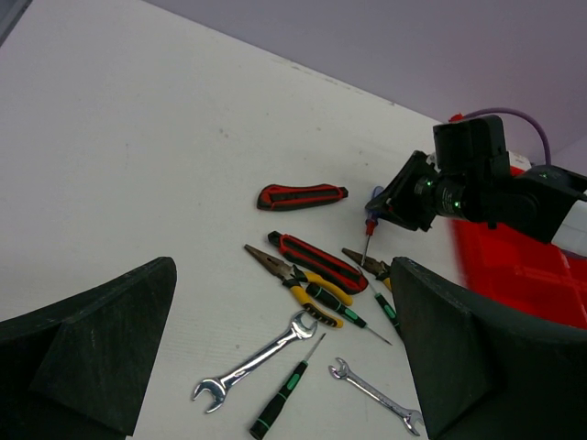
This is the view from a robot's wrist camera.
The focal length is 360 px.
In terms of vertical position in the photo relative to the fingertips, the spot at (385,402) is further down.
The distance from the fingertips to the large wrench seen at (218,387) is 29 centimetres.
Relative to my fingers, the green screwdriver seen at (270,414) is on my left.
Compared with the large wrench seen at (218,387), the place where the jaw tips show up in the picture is higher.
